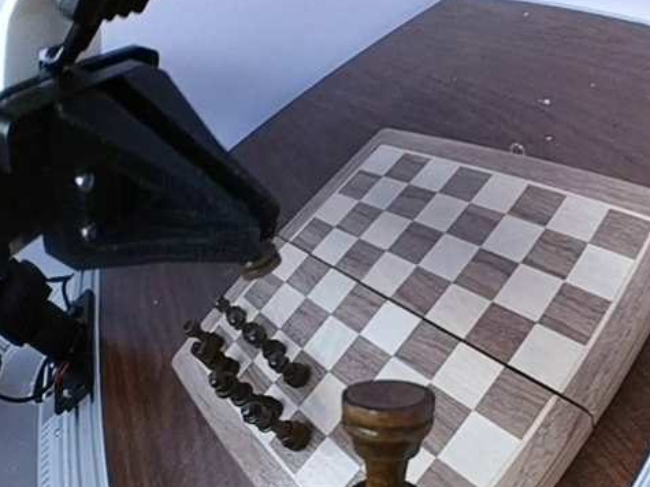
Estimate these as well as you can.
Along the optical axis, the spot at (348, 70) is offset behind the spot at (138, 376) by 21.0cm.
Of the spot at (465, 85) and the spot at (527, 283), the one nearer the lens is the spot at (527, 283).
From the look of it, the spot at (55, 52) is 14.2cm from the camera.
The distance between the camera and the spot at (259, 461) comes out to 26.0cm.
